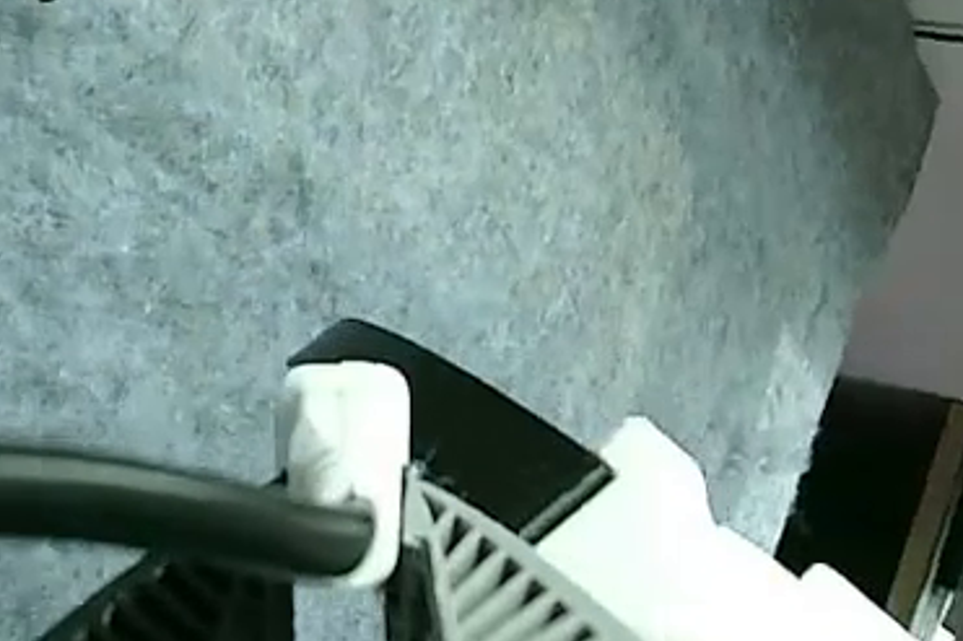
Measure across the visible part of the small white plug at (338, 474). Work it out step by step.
True span ≈ 1.1 cm
Edge pixels: (286, 474), (401, 474)
Span in pixels = 401 - 286 = 115 px
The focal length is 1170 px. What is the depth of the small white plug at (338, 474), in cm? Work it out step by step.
Distance from the camera = focal length * true span / span in pixels = 1170 * 1.1 / 115 = 11.2 cm
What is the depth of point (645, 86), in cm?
39.8
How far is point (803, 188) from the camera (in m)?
0.557
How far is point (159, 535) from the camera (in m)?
0.094
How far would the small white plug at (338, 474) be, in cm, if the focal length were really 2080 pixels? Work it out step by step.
Distance from the camera = focal length * true span / span in pixels = 2080 * 1.1 / 115 = 19.9 cm
